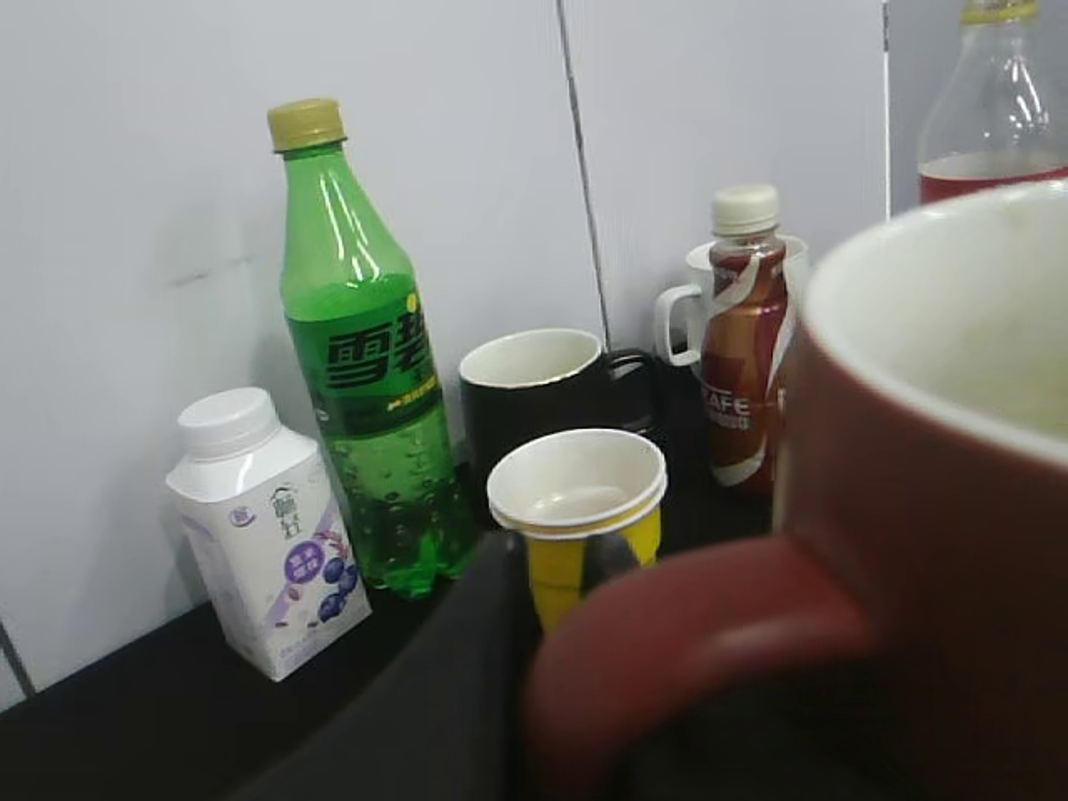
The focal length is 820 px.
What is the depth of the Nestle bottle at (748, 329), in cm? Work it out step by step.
Actual size ~ 15.8 cm
Edges: (736, 487), (759, 186)
Size in the image = sqrt((759 - 736)**2 + (487 - 186)**2) = 302 px
Depth = focal length * actual size / size in the image = 820 * 15.8 / 302 = 42.9 cm
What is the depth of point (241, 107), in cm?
40.7
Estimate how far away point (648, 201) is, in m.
0.613
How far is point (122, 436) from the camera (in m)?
0.395
